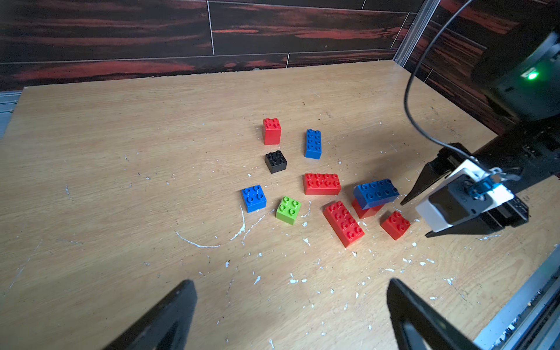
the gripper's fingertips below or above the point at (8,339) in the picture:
Above.
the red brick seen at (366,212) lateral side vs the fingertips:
Right.
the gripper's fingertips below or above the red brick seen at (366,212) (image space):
Below.
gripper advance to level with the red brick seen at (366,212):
7.9 inches.
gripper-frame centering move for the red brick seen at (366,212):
5.2 inches right and 4.3 inches down.
